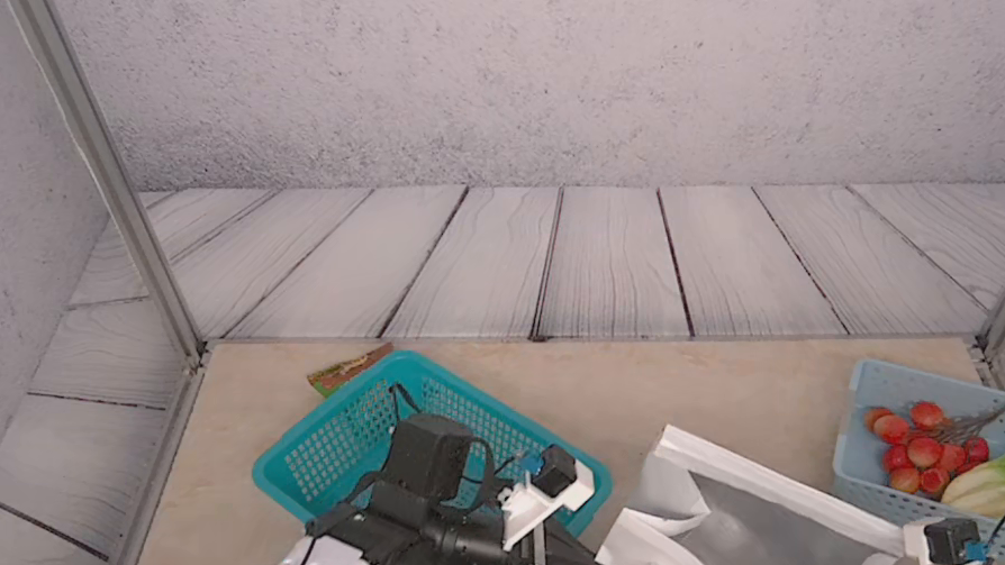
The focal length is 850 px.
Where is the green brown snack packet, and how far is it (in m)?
(324, 380), 1.175 m
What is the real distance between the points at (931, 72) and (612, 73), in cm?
36.3
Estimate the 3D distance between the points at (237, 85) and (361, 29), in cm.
16.5
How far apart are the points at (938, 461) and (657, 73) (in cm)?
57.9
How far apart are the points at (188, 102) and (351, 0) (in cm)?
23.9
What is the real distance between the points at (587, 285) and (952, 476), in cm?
53.0
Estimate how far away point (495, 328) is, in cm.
126.8
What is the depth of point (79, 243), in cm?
100.7
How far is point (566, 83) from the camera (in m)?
0.98
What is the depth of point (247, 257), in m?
1.16
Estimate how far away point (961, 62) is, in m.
0.96
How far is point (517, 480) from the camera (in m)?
0.69
